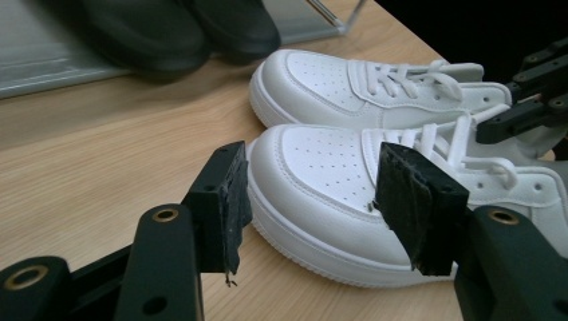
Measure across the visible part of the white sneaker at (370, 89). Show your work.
Real span: about 20.7 cm
Opposite edges: (249, 87), (508, 92)
Span in pixels = sqrt((508 - 249)^2 + (92 - 87)^2) = 259 px
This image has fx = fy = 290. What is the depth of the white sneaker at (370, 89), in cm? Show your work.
Depth = focal length * real span / span in pixels = 290 * 20.7 / 259 = 23.2 cm
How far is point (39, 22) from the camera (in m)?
0.241
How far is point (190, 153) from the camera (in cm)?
22.8
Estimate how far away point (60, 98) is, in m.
0.213
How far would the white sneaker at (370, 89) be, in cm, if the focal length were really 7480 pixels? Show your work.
Depth = focal length * real span / span in pixels = 7480 * 20.7 / 259 = 597.8 cm
